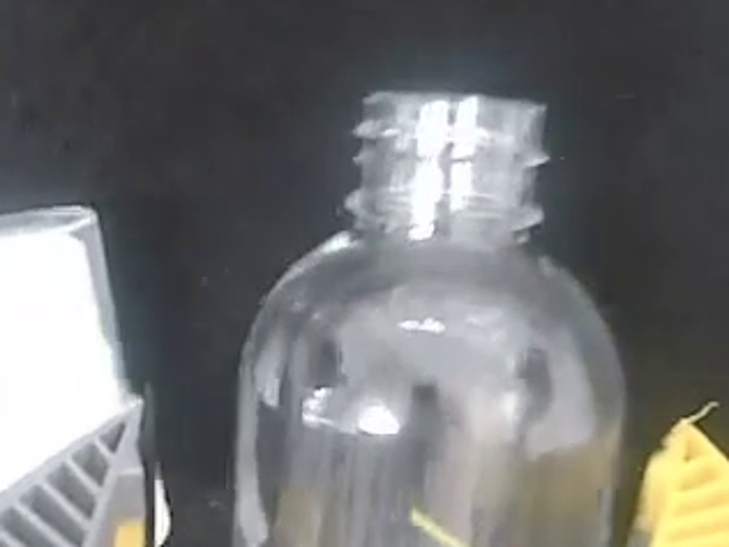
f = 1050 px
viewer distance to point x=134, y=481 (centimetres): 11.3
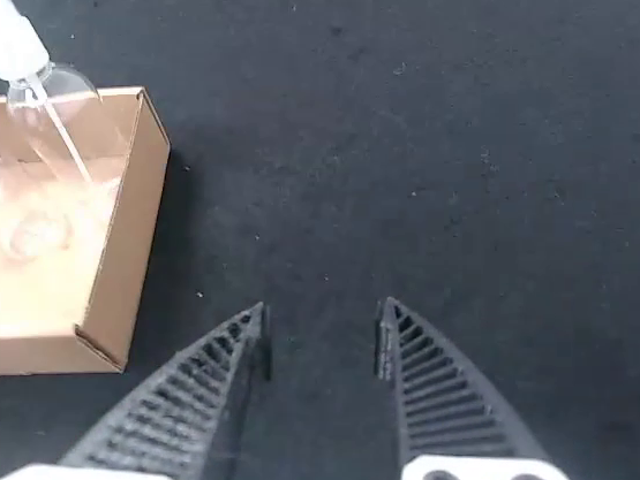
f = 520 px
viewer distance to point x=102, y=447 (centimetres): 8.6
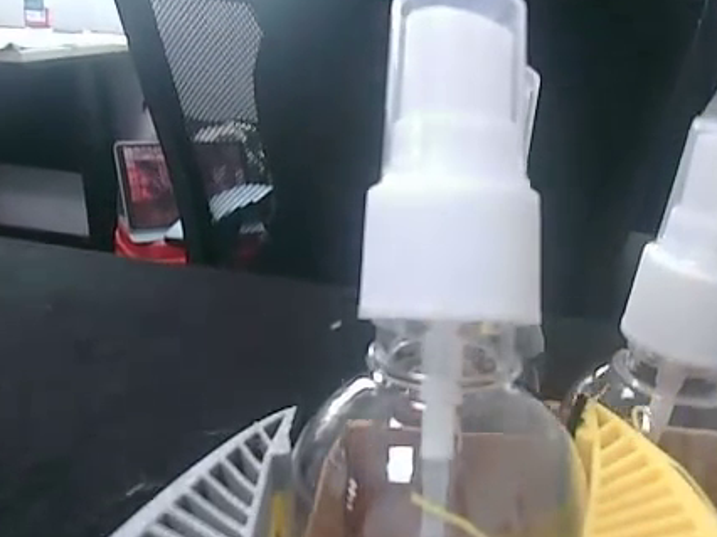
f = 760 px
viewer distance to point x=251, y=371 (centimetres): 36.0
